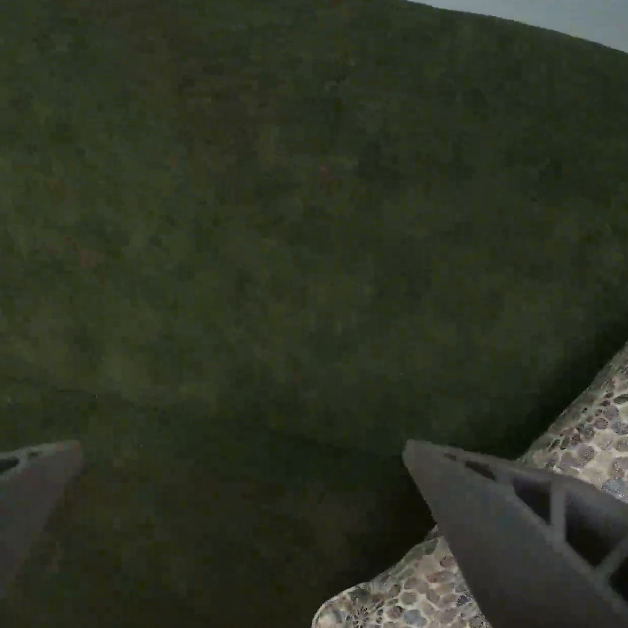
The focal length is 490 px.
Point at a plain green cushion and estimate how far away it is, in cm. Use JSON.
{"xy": [368, 222], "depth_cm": 42.5}
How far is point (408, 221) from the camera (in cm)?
42.1
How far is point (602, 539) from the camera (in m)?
0.068
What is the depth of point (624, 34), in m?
0.611
